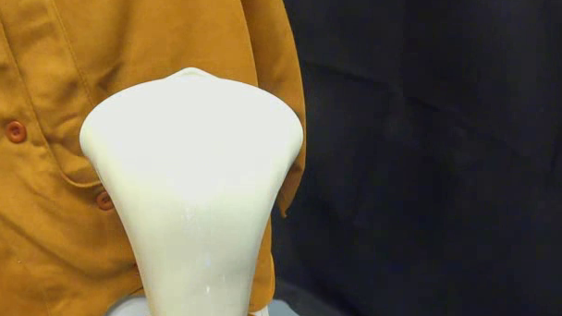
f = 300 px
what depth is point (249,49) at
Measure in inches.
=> 8.1 inches.
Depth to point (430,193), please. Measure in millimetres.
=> 588 millimetres.
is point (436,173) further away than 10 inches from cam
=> Yes.
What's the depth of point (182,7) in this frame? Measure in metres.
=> 0.171 metres.
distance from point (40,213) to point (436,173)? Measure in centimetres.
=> 63.0 centimetres.
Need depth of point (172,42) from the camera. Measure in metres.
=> 0.176 metres.
